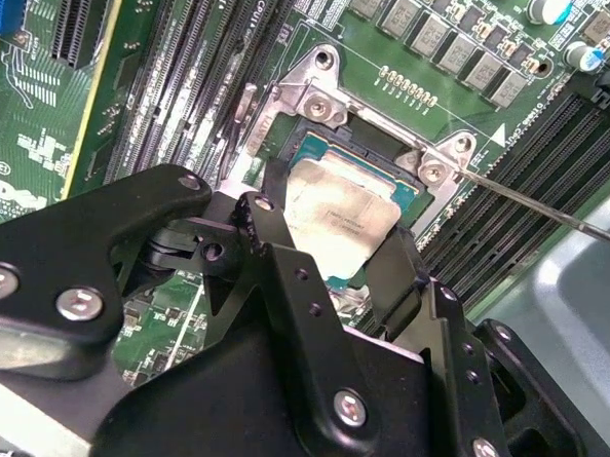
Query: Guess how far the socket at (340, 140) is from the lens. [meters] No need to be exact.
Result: 0.14m
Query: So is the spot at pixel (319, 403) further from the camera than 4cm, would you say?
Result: yes
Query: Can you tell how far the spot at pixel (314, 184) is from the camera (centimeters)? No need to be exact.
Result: 14cm
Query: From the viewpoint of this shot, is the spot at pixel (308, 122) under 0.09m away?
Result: no
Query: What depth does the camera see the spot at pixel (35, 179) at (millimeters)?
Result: 149mm
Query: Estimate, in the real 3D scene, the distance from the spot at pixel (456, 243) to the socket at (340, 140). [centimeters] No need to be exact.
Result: 7cm
